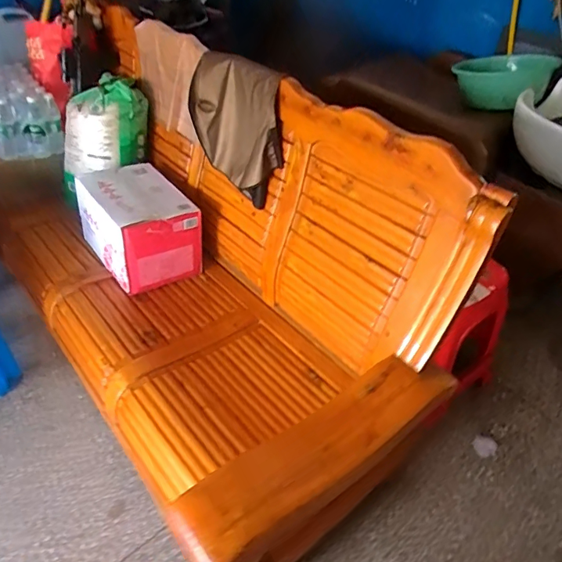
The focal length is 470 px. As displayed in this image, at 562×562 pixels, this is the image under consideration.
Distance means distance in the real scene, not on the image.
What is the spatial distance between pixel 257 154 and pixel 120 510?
1044 millimetres

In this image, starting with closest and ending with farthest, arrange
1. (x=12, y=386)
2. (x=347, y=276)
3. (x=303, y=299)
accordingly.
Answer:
(x=347, y=276)
(x=303, y=299)
(x=12, y=386)

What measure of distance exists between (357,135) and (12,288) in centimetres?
144.6

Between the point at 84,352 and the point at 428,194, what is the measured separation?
1013mm

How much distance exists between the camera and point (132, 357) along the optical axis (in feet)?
4.111

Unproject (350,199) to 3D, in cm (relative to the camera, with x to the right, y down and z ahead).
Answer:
(17.5, -20.5, 119.6)

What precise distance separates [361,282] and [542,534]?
2.723 feet

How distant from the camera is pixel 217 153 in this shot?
1523 mm

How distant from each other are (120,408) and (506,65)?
176.7 centimetres

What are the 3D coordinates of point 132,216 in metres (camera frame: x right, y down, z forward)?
(-0.476, -0.207, 1.520)

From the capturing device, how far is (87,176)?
1.536 m

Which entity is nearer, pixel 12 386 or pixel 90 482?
pixel 90 482

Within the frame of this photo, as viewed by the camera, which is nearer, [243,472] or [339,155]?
[243,472]

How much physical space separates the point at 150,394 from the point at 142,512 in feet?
1.124

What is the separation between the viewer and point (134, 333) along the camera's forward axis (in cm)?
135.4

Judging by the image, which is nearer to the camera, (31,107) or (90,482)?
(90,482)

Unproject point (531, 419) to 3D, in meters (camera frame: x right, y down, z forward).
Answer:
(0.801, 0.443, 1.518)

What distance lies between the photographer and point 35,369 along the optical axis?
1616 millimetres

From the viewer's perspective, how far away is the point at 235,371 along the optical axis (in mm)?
1317

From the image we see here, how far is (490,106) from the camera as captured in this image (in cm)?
168.2

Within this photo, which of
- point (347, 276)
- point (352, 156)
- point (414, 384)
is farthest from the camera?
point (347, 276)

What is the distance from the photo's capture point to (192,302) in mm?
1485

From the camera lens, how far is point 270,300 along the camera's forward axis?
1462 millimetres
